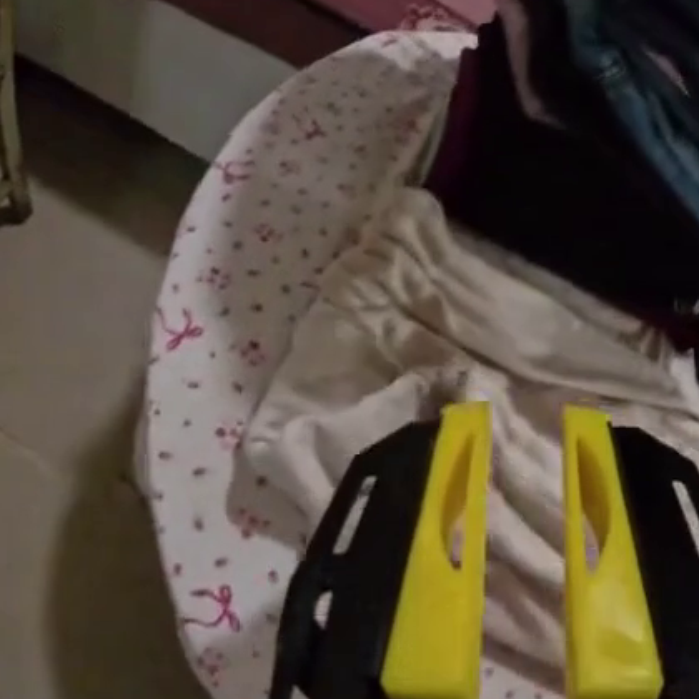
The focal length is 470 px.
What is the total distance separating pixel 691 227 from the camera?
14.39 inches

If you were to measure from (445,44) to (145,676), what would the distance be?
4.232ft

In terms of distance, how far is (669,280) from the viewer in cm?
42.9

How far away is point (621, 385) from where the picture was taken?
0.43 meters

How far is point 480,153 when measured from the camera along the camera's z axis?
39.1 centimetres

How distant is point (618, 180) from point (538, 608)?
366mm

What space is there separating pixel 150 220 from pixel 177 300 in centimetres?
118.1

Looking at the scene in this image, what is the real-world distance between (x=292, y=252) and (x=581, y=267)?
0.29 m

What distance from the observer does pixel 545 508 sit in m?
0.32

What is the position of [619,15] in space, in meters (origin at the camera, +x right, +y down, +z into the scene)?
(0.155, -0.235, 0.238)

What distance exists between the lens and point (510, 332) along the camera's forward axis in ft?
1.33

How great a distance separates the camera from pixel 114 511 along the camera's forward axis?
3.350 feet

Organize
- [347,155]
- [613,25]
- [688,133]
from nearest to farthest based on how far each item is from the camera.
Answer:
[613,25] → [688,133] → [347,155]

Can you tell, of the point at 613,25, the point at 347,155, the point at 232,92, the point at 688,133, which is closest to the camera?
the point at 613,25

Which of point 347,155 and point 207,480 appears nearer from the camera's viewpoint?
point 207,480

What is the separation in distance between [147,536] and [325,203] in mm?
929

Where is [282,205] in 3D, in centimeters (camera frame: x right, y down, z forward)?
(-5.8, -11.5, 38.3)

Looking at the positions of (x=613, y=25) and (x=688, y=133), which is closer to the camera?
(x=613, y=25)

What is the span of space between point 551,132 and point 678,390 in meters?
0.34

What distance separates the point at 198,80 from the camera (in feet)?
3.35

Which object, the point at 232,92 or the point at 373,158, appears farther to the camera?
the point at 232,92

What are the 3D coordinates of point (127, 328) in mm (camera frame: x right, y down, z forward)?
(-588, -66, 1214)

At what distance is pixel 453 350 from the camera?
37.4 centimetres
